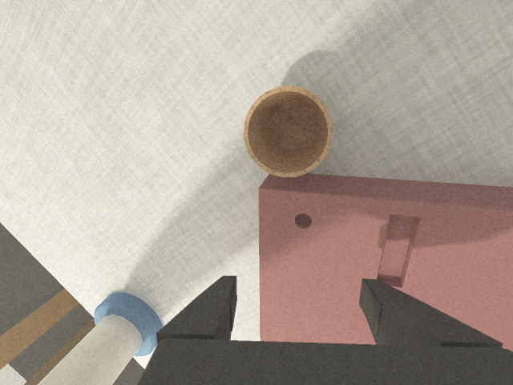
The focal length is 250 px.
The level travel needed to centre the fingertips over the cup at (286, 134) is 77 millimeters.
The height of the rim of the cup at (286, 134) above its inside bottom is 43 millimeters.
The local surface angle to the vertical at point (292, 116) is 90°.
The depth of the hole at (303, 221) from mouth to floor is 6 millimeters.
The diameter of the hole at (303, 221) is 11 millimeters.
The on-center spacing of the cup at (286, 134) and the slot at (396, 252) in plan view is 101 millimeters.
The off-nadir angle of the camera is 27°.
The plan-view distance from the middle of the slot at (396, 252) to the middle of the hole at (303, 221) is 60 millimeters.
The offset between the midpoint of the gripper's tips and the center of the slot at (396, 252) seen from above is 56 millimeters.
